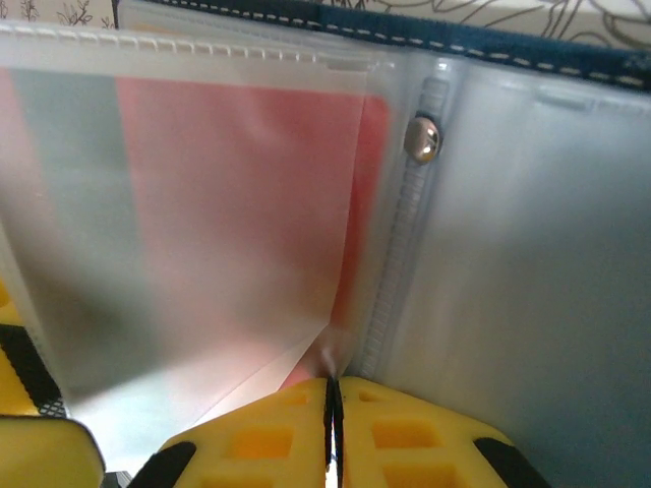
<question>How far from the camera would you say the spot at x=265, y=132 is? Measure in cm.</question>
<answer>6.7cm.</answer>
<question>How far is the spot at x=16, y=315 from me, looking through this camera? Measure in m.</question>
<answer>0.072m.</answer>
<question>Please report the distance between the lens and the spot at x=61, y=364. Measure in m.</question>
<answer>0.075m.</answer>
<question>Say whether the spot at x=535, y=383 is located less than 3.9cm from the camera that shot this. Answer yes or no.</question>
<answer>No.</answer>
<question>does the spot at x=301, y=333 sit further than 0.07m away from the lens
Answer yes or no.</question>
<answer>Yes.</answer>
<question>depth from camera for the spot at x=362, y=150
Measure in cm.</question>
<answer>6.8cm.</answer>
